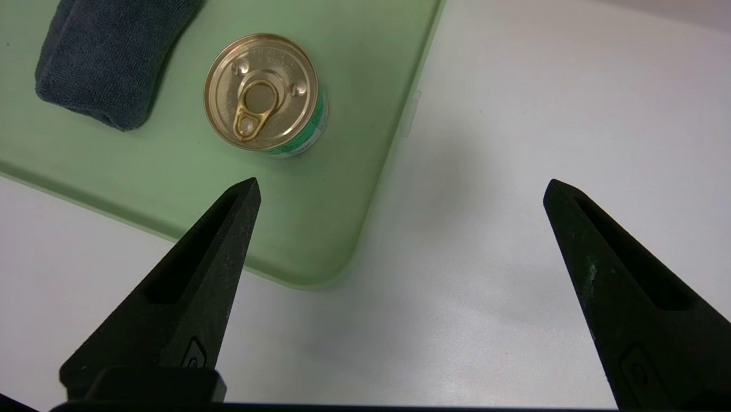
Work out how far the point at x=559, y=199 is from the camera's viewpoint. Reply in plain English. Seen from the camera, the point at x=559, y=199 lies at a depth of 10.2 cm.
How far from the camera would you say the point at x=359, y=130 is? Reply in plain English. The depth at the point at x=359, y=130 is 23.4 cm.
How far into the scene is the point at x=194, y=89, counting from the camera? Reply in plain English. The point at x=194, y=89 has a depth from the camera of 24.9 cm.
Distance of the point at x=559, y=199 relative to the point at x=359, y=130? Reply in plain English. The point at x=359, y=130 and the point at x=559, y=199 sit about 15.1 cm from each other.
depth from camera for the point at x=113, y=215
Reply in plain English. Along the camera's viewing axis, the point at x=113, y=215 is 24.8 cm out.
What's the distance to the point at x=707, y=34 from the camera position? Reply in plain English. The camera sees the point at x=707, y=34 at a depth of 21.7 cm.
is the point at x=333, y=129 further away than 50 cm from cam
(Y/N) N.
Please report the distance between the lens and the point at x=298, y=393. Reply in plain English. From where the picture was taken, the point at x=298, y=393 is about 22.9 cm away.
